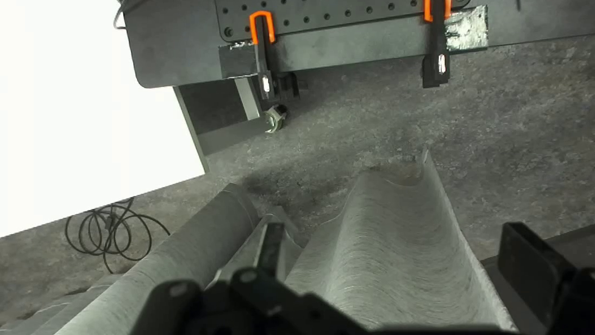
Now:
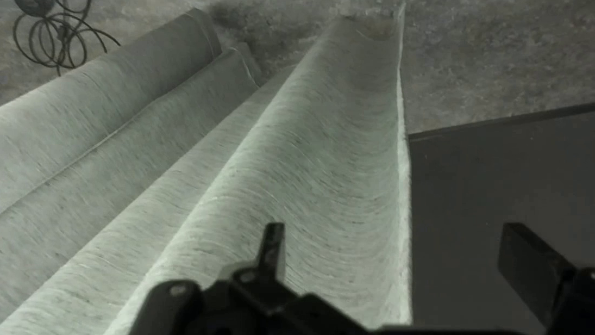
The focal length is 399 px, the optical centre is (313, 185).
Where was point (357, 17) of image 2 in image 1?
[381, 166]
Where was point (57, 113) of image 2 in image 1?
[117, 319]
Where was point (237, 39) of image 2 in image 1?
[271, 203]
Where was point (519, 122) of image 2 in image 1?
[569, 238]
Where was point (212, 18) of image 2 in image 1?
[246, 188]
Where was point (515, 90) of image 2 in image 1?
[555, 207]
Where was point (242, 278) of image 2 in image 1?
on the gripper
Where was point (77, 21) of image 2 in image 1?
[123, 210]
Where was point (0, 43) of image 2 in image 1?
[53, 240]
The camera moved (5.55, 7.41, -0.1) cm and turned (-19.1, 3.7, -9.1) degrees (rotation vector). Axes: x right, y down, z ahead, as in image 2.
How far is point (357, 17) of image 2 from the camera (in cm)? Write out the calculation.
Same point in image 1: (381, 166)
Lens distortion: small
Without the rotation = (381, 166) rotated by (19.1, -3.7, 9.1) degrees = (372, 37)
Parallax in y = 37 - 17 = 20 px
Pixels from centre = 37 - 185 = -148 px
Depth = (focal length · move down - pixels from centre · move ahead) / parallax = (399 · 7.41 - (-148) · (-0.1)) / 20 = (2956.59 - 14.8) / 20 = 2941.79 / 20 = 147.1 cm
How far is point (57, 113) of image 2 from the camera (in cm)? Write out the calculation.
Same point in image 1: (117, 319)
Lens distortion: small
Without the rotation = (117, 319) rotated by (19.1, -3.7, 9.1) degrees = (84, 150)
Parallax in y = 150 - 113 = 37 px
Pixels from centre = 150 - 185 = -35 px
Depth = (focal length · move down - pixels from centre · move ahead) / parallax = (399 · 7.41 - (-35) · (-0.1)) / 37 = (2956.59 - 3.5) / 37 = 2953.09 / 37 = 79.8 cm
